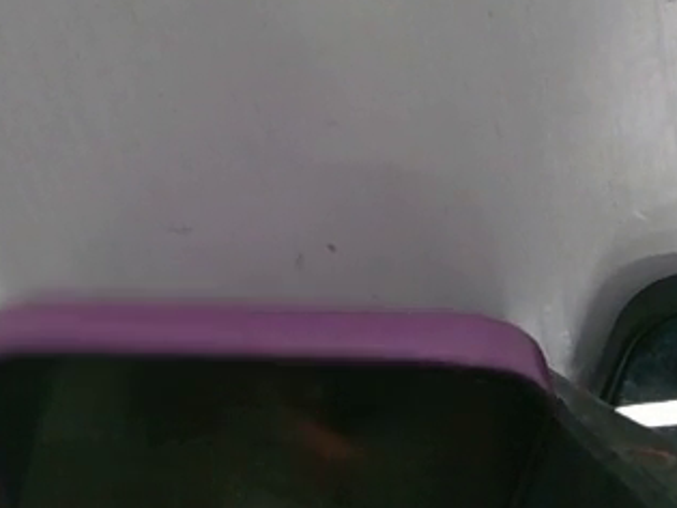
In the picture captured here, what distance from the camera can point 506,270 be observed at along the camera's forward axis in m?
0.146

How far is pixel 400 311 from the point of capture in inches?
5.94

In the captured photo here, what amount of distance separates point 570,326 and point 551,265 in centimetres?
1.2

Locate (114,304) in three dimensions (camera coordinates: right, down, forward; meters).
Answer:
(-0.038, 0.009, 0.155)

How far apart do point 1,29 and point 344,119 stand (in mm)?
52

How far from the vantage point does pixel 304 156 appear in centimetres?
13.9

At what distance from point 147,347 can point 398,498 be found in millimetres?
47

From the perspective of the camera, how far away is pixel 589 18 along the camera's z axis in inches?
4.92

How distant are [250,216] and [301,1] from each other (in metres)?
0.035

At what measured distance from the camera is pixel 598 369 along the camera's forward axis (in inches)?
5.98

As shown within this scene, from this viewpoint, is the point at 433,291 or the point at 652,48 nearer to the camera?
the point at 652,48

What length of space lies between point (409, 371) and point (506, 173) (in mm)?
32

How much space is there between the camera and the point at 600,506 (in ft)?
0.325

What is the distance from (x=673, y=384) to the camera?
0.147 meters

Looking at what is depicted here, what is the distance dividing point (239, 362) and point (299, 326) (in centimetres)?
1.6

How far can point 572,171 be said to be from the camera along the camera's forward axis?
0.137 m

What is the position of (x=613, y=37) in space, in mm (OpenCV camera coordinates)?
(36, -29, 126)

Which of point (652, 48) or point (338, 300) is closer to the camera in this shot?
point (652, 48)

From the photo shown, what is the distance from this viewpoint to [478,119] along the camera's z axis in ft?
0.438

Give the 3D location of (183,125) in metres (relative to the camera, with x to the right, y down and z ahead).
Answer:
(-0.023, -0.019, 0.138)
